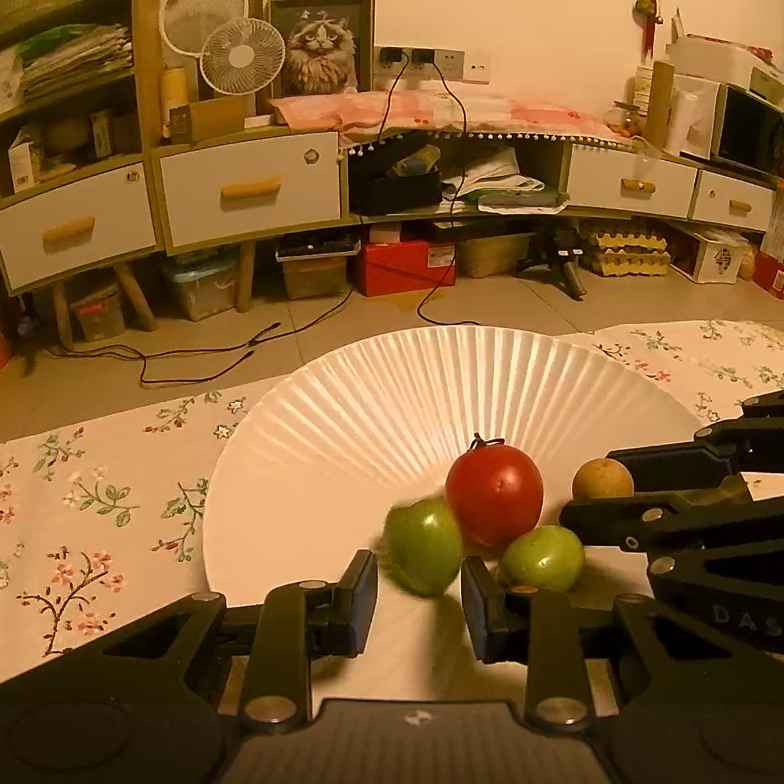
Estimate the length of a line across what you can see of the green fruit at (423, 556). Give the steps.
True span ≈ 3.7 cm
Edge pixels: (408, 503), (435, 598)
Span in pixels = √((435 − 408)² + (598 − 503)²) = 99 px
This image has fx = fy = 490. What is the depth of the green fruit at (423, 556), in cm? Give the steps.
Depth = focal length × true span ÷ span in pixels = 490 × 3.7 ÷ 99 = 18.3 cm
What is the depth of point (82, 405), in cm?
79.7
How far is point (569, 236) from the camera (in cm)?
112.7
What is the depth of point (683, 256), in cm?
132.4
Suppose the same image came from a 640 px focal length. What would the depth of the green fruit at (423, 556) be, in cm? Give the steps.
Depth = focal length × true span ÷ span in pixels = 640 × 3.7 ÷ 99 = 23.9 cm
